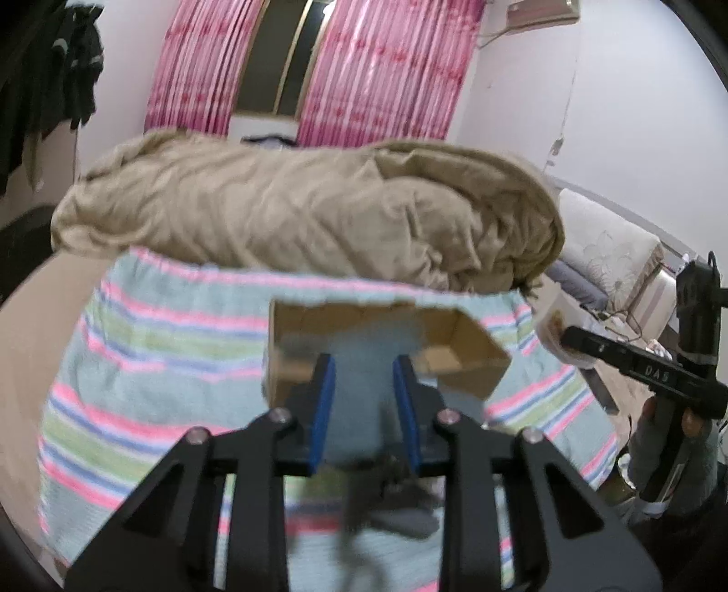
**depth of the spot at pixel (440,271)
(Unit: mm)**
558 mm

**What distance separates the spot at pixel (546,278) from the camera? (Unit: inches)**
42.6 in

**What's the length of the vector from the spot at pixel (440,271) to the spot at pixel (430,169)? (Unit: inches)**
9.0 in

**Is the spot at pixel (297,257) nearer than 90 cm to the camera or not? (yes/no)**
yes

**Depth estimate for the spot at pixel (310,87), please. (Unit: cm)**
205.9 cm

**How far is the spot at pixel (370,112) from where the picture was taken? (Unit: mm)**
2323 mm

